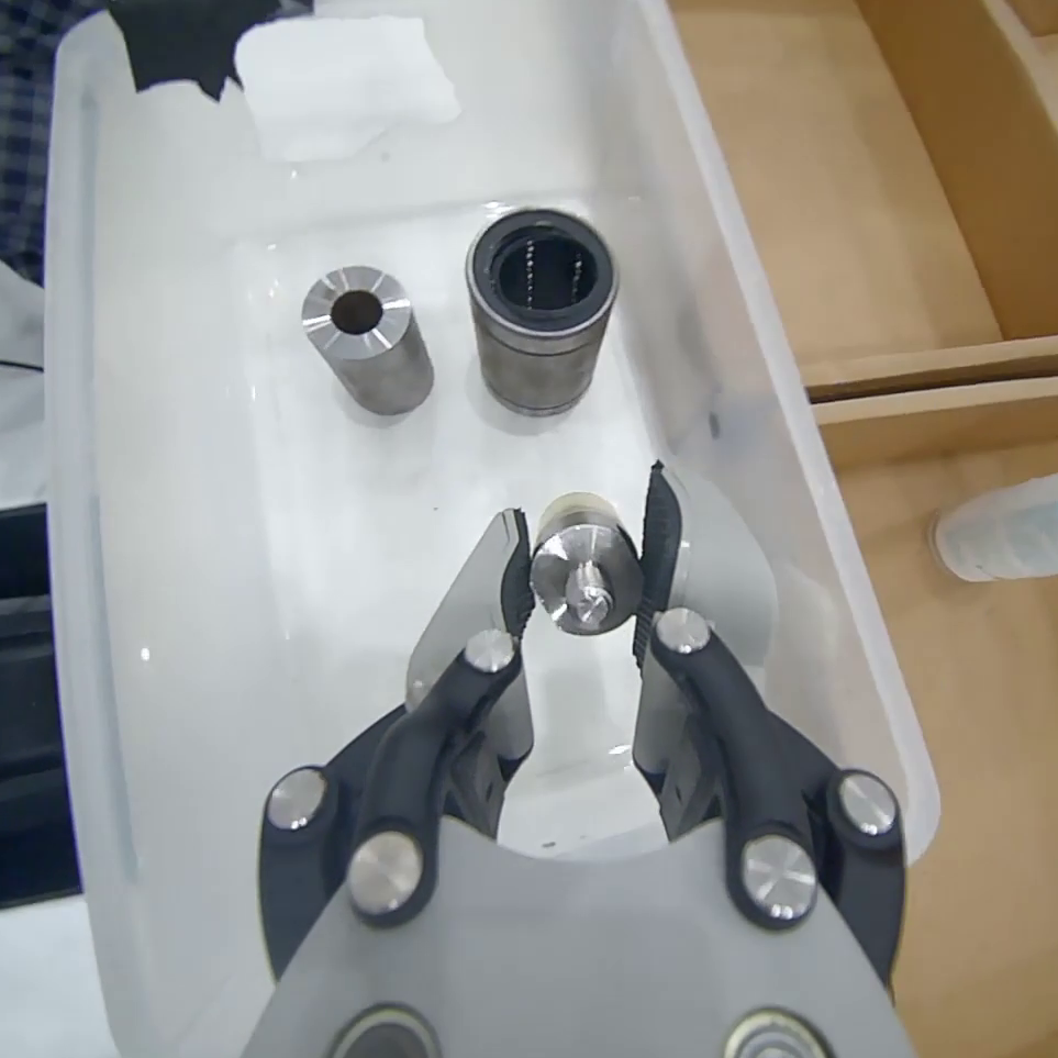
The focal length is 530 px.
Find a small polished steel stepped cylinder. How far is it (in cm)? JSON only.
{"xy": [357, 318], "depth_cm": 19.3}
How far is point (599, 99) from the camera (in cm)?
21.6
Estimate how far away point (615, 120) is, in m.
0.22
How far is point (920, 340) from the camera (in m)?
0.27
